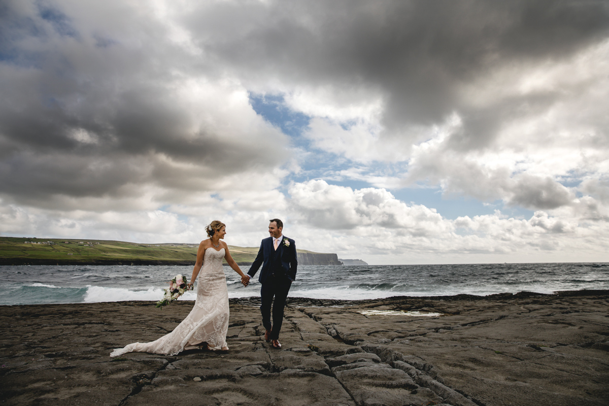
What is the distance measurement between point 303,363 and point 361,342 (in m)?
1.96

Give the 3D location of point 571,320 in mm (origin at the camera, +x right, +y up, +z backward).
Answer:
(6953, -3063, -7500)

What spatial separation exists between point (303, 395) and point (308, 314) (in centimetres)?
810

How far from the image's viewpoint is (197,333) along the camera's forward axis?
17.6 ft

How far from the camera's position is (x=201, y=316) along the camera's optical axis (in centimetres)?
560

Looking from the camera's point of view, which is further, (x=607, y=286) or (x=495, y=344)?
(x=607, y=286)

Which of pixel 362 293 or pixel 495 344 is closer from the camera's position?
pixel 495 344

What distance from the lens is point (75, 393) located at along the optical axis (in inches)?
127

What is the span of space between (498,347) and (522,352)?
0.41m

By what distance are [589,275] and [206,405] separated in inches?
2423

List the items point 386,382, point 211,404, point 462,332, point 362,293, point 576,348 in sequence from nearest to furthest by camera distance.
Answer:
point 211,404
point 386,382
point 576,348
point 462,332
point 362,293

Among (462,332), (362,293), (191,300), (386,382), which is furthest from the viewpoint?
(362,293)

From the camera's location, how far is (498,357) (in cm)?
459

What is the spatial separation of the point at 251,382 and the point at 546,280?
43.7 m

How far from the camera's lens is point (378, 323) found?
339 inches

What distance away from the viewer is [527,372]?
3916mm

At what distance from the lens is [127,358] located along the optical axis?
4.59 m

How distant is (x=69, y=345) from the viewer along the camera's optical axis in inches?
225

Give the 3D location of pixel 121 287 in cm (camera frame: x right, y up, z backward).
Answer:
(-1773, -819, -2788)

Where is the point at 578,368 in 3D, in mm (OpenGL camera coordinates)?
(3825, -2304, -4012)

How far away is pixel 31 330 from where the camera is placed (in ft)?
25.1

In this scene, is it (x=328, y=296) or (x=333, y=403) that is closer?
(x=333, y=403)

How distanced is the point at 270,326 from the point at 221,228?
7.40 feet
